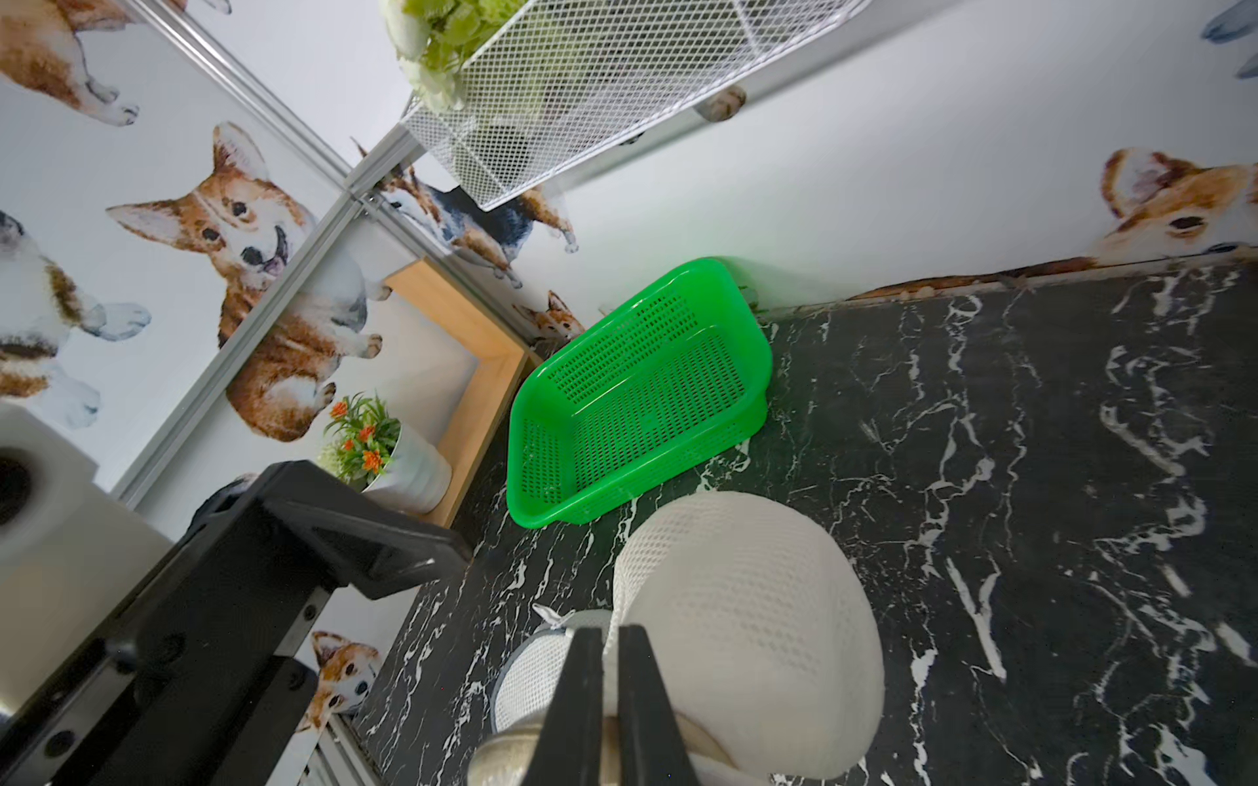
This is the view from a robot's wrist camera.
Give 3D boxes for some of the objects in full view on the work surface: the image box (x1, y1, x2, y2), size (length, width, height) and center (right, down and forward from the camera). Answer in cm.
green plastic basket: [507, 259, 772, 528], [37.5, 26.6, 9.6], [0.8, 2.0, 61.3] cm

